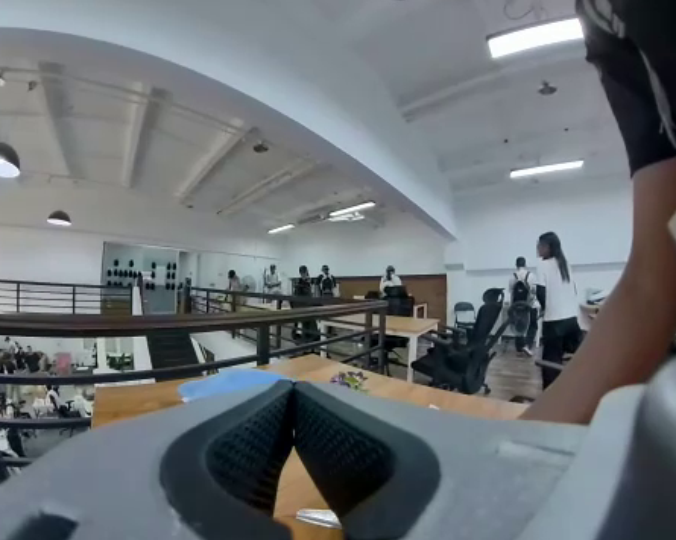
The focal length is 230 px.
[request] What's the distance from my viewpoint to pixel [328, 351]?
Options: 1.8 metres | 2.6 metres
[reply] 2.6 metres
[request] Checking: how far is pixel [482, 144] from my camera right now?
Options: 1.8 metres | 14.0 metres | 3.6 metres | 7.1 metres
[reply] 3.6 metres
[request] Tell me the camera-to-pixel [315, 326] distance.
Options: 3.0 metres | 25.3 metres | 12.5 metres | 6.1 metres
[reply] 3.0 metres
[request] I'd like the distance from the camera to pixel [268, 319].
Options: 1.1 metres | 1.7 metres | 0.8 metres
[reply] 1.1 metres
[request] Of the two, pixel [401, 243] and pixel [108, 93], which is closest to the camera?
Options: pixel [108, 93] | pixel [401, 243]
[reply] pixel [108, 93]
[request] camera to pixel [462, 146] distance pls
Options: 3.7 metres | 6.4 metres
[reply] 3.7 metres
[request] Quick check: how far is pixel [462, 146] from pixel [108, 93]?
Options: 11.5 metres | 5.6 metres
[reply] 5.6 metres
